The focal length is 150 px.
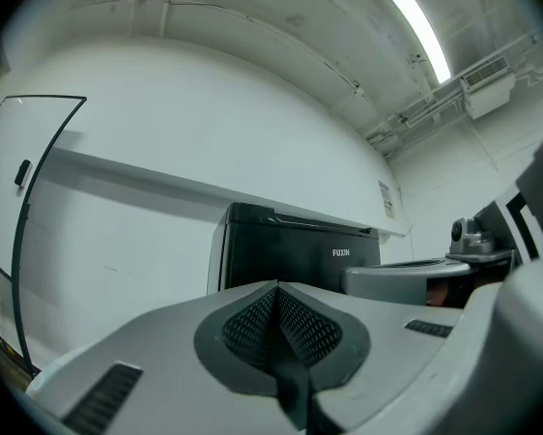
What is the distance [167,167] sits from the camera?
1.920ft

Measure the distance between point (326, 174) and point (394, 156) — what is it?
2.406m

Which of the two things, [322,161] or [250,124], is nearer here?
[250,124]

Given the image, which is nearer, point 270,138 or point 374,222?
point 270,138

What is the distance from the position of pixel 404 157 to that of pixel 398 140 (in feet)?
1.453

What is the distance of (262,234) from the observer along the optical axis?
0.194 metres

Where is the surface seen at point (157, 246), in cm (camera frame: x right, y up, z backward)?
(-55.8, -15.2, -61.7)

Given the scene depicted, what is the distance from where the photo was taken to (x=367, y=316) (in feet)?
0.163

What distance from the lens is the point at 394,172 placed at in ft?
7.201

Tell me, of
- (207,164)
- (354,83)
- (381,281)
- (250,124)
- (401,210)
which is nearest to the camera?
(381,281)

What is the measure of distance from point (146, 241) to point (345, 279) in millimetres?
832

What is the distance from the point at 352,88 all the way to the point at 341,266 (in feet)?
6.656

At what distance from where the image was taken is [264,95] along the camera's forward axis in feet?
3.356

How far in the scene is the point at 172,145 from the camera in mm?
610

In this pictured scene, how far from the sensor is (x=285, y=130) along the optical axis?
1019 millimetres

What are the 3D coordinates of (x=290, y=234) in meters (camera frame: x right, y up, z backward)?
(0.028, -0.025, -0.212)

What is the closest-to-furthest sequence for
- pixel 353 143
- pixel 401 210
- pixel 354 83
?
pixel 354 83 < pixel 353 143 < pixel 401 210

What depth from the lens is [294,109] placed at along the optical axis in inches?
45.90

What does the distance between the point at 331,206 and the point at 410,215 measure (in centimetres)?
208.8

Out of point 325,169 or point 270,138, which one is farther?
point 325,169

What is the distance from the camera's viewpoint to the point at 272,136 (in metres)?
0.939

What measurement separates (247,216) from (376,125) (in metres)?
2.575

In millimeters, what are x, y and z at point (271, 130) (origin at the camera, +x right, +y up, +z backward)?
(-2, 626, -948)
